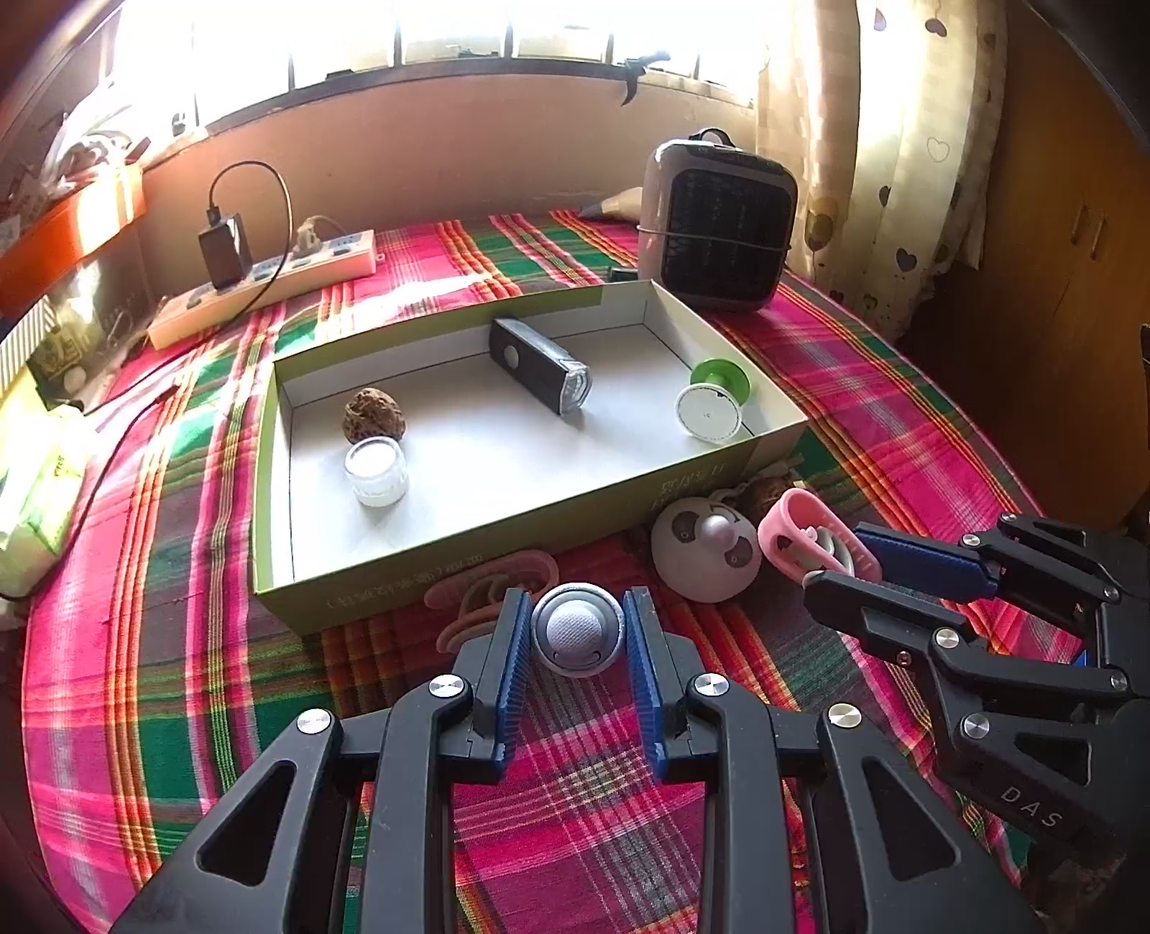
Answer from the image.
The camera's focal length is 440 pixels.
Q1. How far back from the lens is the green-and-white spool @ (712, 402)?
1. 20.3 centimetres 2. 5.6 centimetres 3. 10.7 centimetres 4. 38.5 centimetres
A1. 1

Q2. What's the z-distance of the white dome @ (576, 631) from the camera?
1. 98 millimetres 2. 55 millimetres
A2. 1

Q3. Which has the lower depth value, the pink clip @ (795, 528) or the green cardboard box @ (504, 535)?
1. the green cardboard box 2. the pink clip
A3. 2

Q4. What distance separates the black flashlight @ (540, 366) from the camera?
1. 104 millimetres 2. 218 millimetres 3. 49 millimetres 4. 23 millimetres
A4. 2

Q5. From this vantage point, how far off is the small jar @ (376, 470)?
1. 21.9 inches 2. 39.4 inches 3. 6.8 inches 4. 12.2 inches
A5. 3

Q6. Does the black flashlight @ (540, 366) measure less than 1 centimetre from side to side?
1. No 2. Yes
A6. 1

